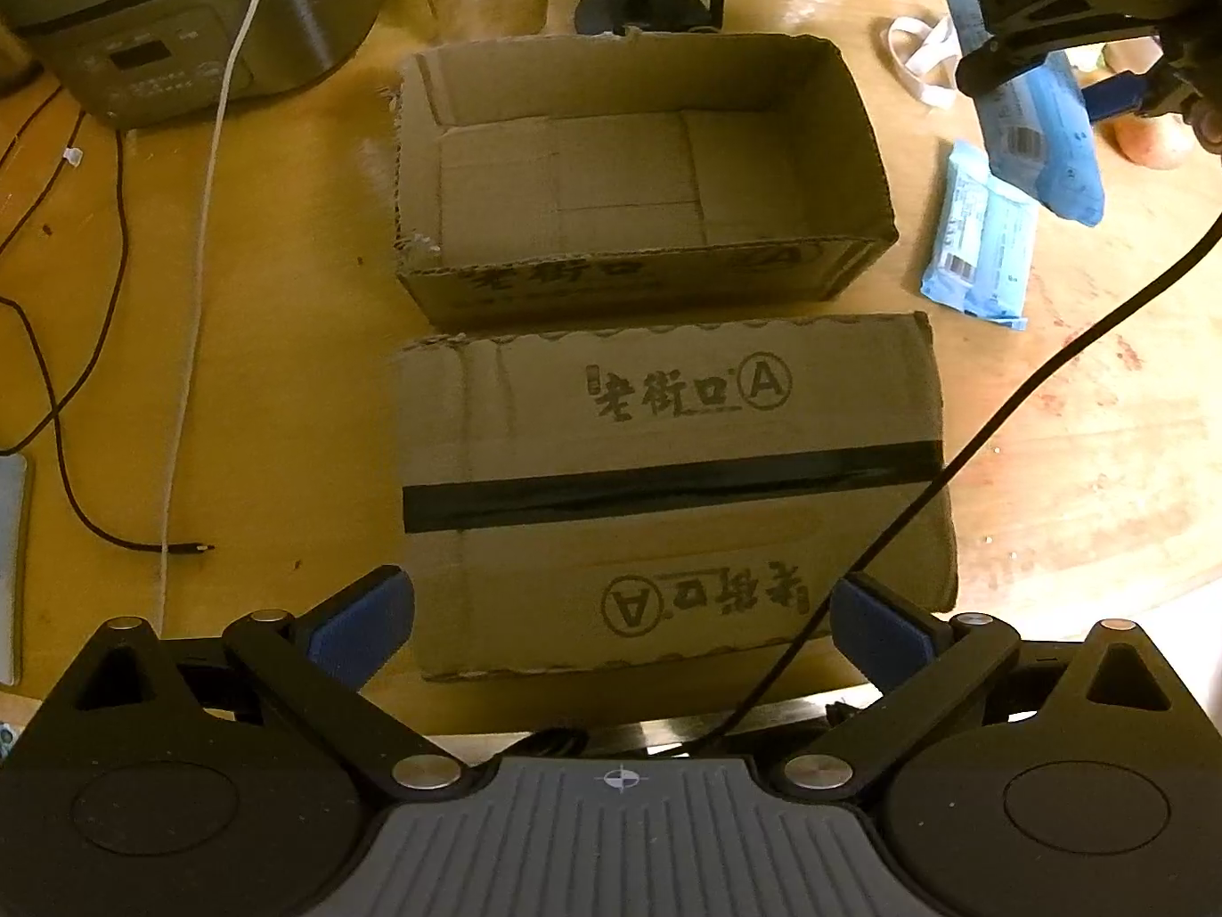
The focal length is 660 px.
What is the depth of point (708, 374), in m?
0.255
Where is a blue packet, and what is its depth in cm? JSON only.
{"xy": [979, 270], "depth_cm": 35.3}
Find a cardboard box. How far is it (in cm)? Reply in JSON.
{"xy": [627, 495], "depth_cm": 24.5}
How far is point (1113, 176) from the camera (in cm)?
40.5
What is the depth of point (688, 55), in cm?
31.6
